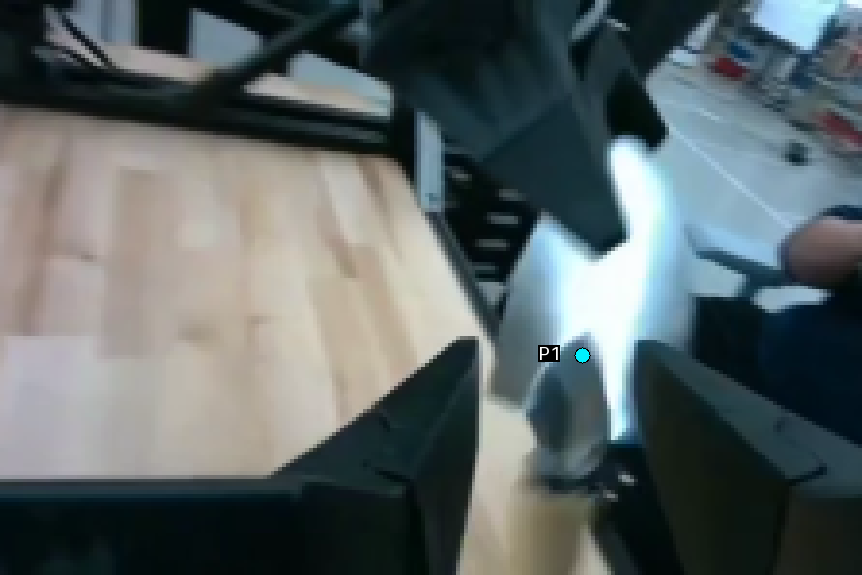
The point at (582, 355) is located 5.0 centimeters from the end effector's fingertips.
